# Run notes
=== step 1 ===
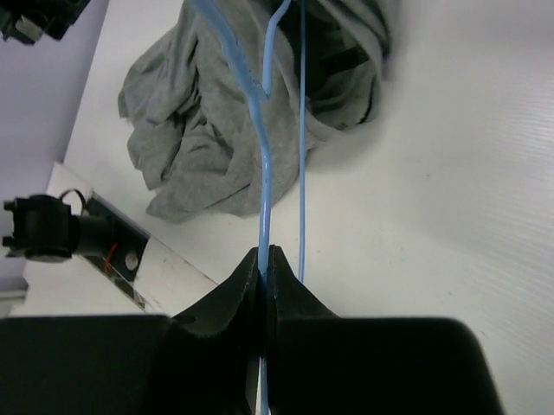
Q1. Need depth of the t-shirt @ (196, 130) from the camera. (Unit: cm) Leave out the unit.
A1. 42.5

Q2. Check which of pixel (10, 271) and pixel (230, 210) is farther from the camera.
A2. pixel (10, 271)

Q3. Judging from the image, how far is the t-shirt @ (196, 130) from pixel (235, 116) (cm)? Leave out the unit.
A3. 7.1

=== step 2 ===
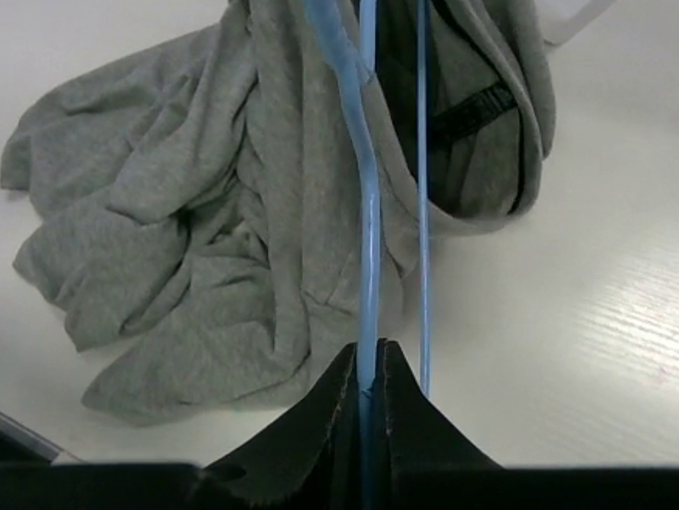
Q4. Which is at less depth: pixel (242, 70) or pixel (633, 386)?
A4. pixel (633, 386)

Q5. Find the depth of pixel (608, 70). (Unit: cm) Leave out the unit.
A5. 39.8

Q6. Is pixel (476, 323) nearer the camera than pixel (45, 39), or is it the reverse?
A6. pixel (476, 323)

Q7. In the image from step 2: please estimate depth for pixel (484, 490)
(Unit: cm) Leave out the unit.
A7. 3.2

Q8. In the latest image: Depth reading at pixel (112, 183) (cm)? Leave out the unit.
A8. 45.6

